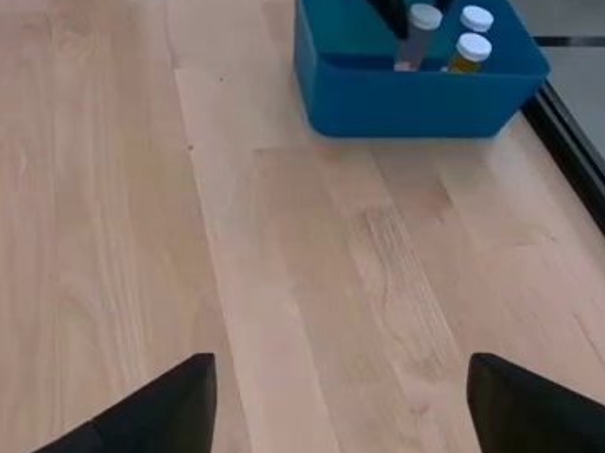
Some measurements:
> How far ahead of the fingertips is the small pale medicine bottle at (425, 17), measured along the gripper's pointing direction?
14.8 inches.
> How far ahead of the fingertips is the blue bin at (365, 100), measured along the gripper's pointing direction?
12.6 inches.
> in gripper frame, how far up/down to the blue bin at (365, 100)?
Up by 1.6 inches.
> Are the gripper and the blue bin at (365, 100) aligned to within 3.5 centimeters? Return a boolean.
False
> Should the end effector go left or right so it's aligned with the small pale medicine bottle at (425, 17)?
Right.
